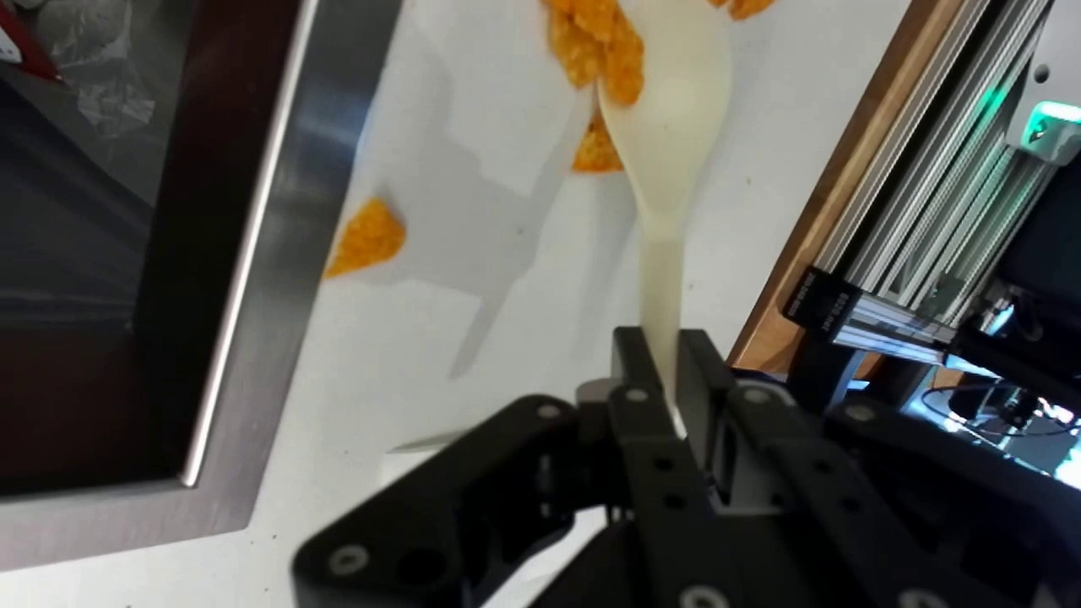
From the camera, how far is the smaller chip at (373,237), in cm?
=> 14.6 cm
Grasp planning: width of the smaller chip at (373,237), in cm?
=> 1.2 cm
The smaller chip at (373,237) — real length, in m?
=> 0.019 m
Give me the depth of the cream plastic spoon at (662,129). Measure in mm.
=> 173 mm
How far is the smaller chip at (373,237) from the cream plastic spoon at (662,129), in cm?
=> 8.5 cm
